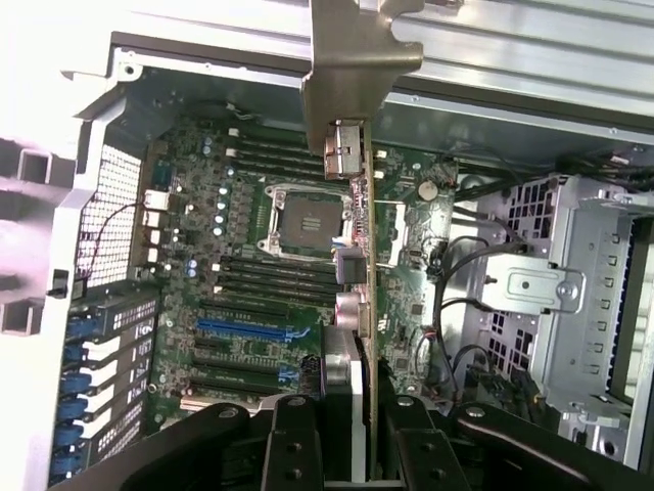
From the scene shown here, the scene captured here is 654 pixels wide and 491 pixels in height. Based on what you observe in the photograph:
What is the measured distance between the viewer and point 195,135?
408mm

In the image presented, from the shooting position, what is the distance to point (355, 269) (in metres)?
0.13

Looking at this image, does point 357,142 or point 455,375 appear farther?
point 455,375

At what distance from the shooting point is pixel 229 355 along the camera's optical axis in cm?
41.5

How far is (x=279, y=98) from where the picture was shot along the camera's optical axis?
305 mm

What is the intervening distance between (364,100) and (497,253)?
0.906 ft

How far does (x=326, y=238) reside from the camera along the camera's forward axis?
0.41 metres

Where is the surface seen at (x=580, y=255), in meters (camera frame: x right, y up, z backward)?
(0.217, -0.004, -0.339)

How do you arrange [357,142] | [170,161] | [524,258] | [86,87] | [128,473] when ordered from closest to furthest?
[128,473] → [357,142] → [86,87] → [524,258] → [170,161]

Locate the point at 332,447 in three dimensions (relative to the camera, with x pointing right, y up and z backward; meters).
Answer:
(0.002, -0.054, -0.110)

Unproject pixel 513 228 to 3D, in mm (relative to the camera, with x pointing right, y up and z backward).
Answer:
(192, 22, -410)

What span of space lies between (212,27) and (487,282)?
380mm

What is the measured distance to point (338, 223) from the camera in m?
0.41

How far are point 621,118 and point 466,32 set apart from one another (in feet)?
0.73

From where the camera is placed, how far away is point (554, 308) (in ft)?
1.11

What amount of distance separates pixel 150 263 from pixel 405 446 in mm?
373

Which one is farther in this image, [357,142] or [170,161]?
[170,161]

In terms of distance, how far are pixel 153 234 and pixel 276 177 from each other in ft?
0.44

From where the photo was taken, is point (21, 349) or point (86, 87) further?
point (21, 349)

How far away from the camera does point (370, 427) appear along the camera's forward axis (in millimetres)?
112

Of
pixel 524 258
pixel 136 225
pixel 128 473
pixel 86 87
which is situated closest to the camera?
pixel 128 473

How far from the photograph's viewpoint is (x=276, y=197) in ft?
1.34

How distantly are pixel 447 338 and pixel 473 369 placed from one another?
0.06 m
